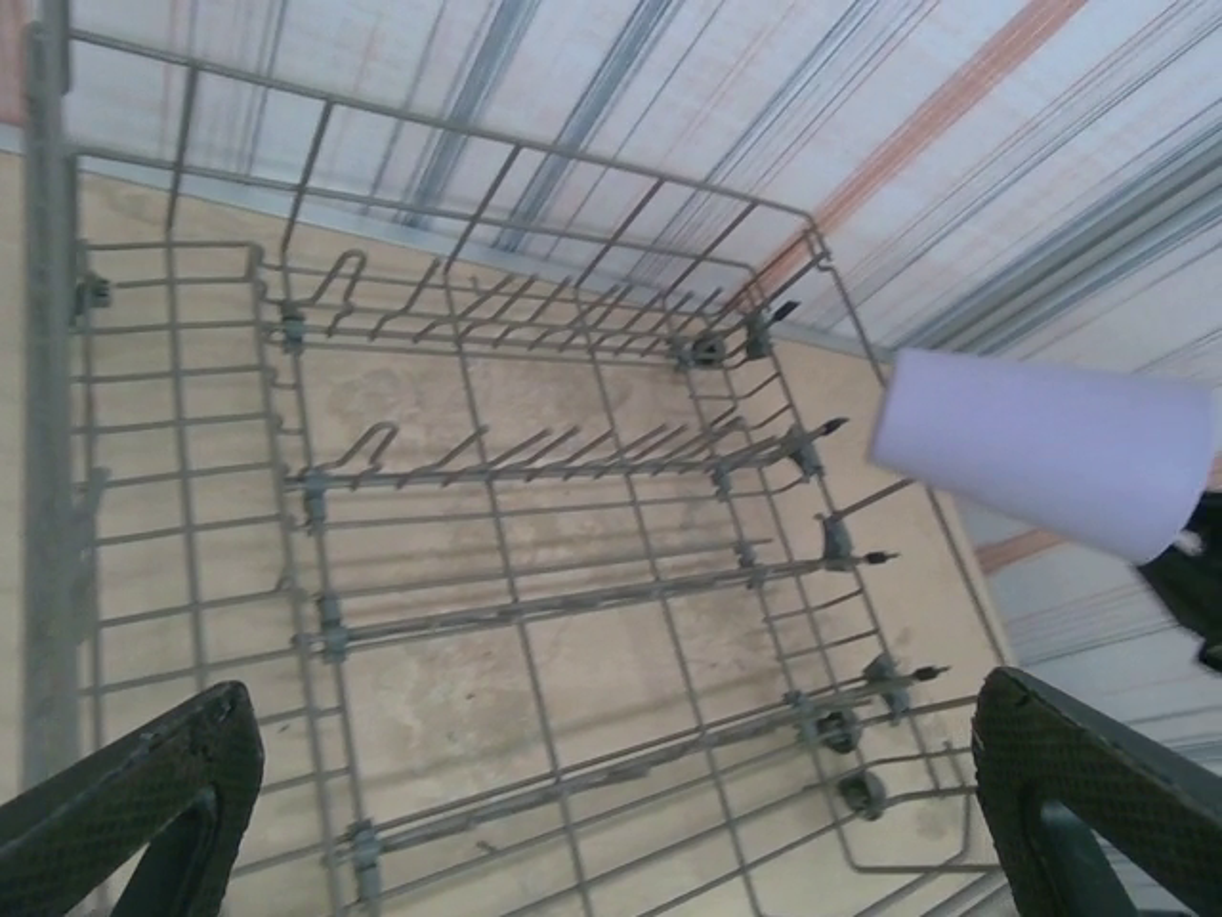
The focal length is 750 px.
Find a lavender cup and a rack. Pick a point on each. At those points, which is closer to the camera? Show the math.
Lavender cup: pixel (1041, 449), depth ~ 32.2 cm
Rack: pixel (476, 616), depth ~ 44.6 cm
Compare the depths: 32.2 < 44.6
Closer to the camera: lavender cup
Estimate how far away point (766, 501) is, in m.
0.654
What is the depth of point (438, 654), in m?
0.442
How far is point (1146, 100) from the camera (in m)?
0.621
